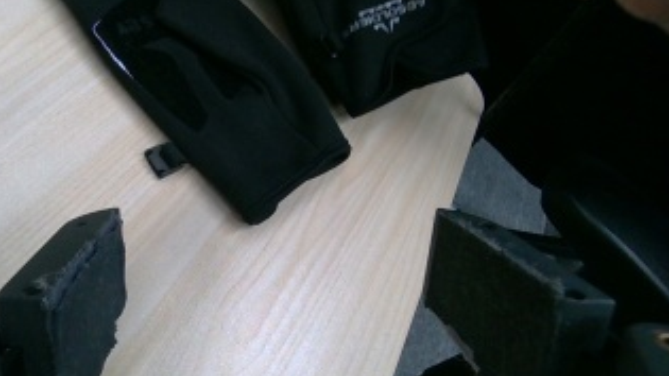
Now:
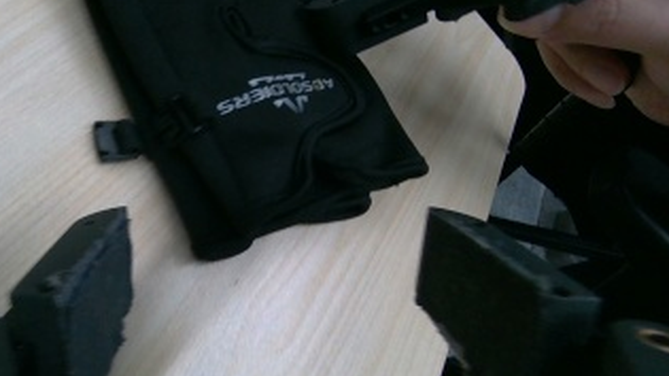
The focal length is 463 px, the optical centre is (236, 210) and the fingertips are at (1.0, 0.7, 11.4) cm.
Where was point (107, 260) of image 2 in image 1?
[98, 261]
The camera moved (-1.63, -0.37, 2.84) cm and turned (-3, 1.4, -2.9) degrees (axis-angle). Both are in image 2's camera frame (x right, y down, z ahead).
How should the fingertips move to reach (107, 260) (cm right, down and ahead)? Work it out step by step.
In image 1: (98, 261)
Lens distortion: small
Corrected for the turn = (98, 261) rotated by (3, -1.4, 2.9) degrees = (84, 230)
Disparity in y = 230 - 260 = -30 px
Pixels from centre = 230 - 210 = 20 px
Depth = (focal length · move down - pixels from centre · move ahead) / disparity = (463 · (-0.37) - 20 · 2.84) / (-30) = (-171.31 - 56.8) / (-30) = -228.11 / (-30) = 7.6 cm
Right of the camera = (x - centre x) · depth / focal length = (107 - 236) · 7.6 / 463 = -2.1 cm
Down from the camera = (y - centre y) · depth / focal length = (260 - 210) · 7.6 / 463 = 0.8 cm
Offset = (right, down, depth) - fingertips = (-2.1, 0.8, 7.6) - (1.0, 0.7, 11.4) = (-3.1, 0.1, -3.8) cm
Is that point where the fingertips would close? maybe
